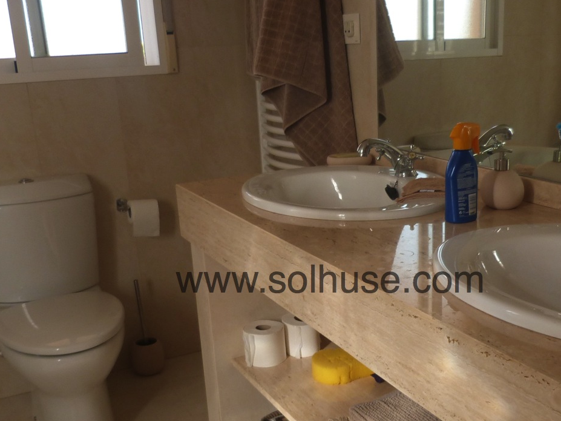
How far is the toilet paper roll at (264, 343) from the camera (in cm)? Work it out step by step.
Opposite edges: (264, 320), (264, 367)
True size parallel to the image plane ≈ 13.0 cm
Size in pixels = 367 − 320 = 47 px
Focal length ≈ 700 px
Depth = focal length × true size ÷ size in pixels = 700 × 13.0 ÷ 47 = 193.6 cm
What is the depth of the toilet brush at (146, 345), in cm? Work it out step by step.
Opposite edges: (137, 280), (137, 374)
True size parallel to the image plane ≈ 36.0 cm
Size in pixels = 374 − 280 = 94 px
Depth = focal length × true size ÷ size in pixels = 700 × 36.0 ÷ 94 = 268.1 cm
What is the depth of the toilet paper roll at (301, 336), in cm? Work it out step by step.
Opposite edges: (294, 315), (294, 357)
True size parallel to the image plane ≈ 11.8 cm
Size in pixels = 357 − 315 = 42 px
Depth = focal length × true size ÷ size in pixels = 700 × 11.8 ÷ 42 = 196.7 cm
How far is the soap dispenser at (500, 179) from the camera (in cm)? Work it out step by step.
Opposite edges: (503, 150), (503, 209)
True size parallel to the image plane ≈ 12.8 cm
Size in pixels = 209 − 150 = 59 px
Depth = focal length × true size ÷ size in pixels = 700 × 12.8 ÷ 59 = 151.9 cm
